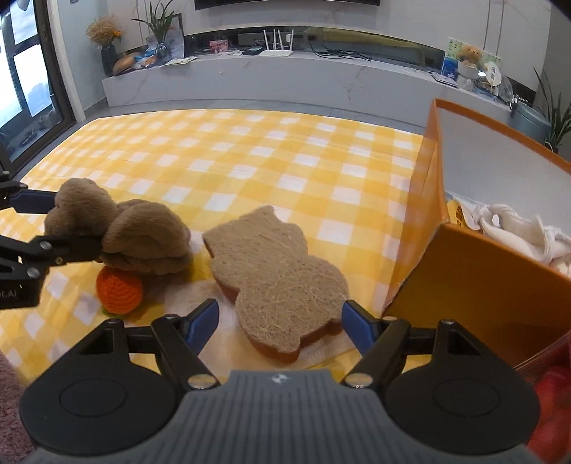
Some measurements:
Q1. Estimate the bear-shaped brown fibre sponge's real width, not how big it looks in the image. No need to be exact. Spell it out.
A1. Sixty-four millimetres.

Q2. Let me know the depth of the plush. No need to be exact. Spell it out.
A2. One hundred forty-six millimetres.

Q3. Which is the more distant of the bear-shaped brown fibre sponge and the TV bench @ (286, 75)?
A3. The TV bench.

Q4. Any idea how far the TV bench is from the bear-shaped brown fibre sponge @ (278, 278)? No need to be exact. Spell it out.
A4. One thousand five hundred seventy-nine millimetres.

